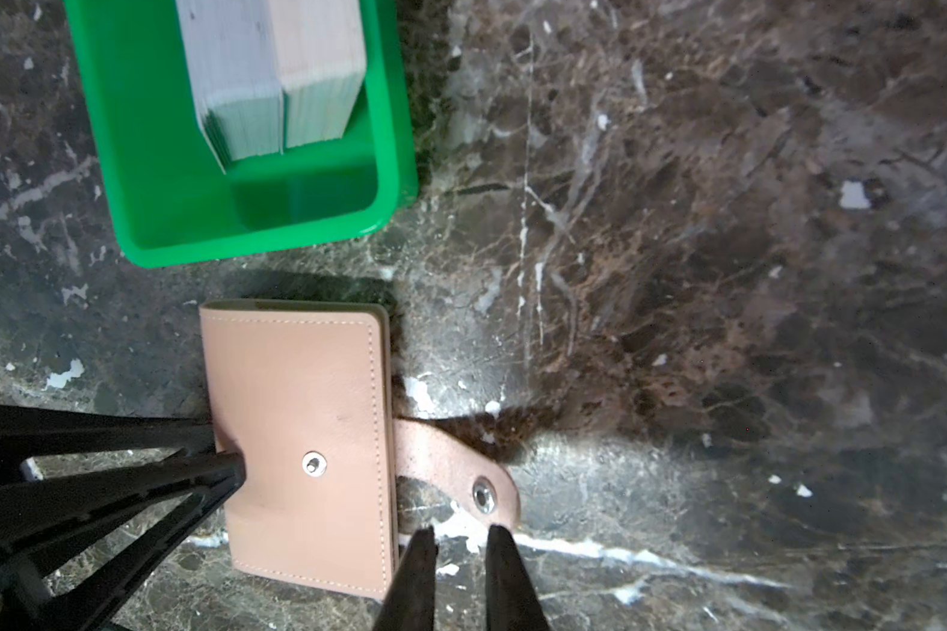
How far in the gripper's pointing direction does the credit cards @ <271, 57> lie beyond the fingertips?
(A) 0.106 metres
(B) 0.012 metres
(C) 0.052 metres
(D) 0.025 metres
C
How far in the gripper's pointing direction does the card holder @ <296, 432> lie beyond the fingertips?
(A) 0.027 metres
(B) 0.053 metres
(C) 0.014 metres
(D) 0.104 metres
B
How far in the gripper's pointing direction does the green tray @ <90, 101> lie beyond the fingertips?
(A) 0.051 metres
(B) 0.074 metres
B
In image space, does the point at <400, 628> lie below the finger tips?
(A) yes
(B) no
A
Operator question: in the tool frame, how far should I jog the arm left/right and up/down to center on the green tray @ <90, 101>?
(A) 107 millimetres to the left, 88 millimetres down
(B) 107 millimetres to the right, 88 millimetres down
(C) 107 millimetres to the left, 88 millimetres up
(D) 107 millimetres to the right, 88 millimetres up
C
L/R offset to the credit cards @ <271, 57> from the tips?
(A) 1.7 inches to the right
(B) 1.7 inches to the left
B
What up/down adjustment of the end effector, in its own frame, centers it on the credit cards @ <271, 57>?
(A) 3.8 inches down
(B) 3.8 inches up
B
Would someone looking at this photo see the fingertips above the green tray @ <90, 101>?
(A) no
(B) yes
A
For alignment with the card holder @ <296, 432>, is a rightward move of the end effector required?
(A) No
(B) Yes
A
